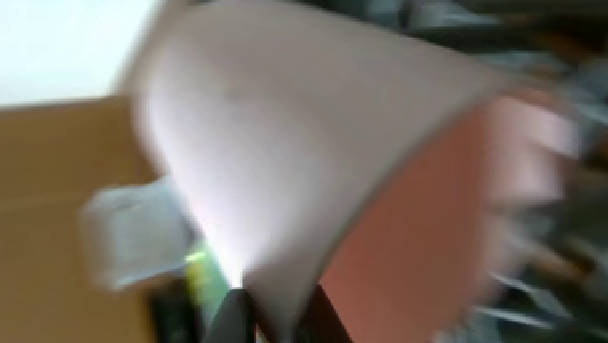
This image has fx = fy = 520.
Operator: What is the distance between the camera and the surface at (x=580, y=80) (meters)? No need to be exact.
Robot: 0.17 m
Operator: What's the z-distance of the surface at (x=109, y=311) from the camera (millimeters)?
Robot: 1196 mm
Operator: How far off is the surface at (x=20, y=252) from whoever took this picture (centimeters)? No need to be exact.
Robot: 112 cm
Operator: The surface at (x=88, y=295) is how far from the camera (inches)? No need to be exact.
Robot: 46 in
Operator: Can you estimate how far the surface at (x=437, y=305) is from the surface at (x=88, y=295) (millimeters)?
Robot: 1192 mm
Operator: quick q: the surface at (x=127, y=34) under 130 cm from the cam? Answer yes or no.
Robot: Yes
